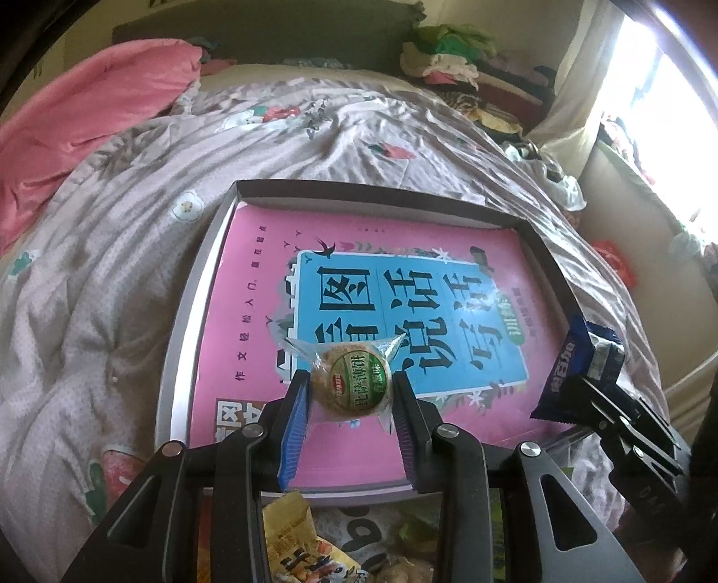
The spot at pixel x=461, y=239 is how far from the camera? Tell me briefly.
About 0.25 metres from the camera.
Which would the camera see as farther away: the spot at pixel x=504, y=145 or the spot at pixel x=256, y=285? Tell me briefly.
It's the spot at pixel x=504, y=145.
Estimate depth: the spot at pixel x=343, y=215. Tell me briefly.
Estimated at 0.24 metres.
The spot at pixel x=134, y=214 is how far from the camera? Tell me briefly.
Roughly 0.18 metres from the viewpoint.
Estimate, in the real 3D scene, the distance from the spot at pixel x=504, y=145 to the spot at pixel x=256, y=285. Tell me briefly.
Roughly 1.52 metres in a straight line.
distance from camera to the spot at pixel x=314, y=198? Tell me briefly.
The depth is 0.23 metres.
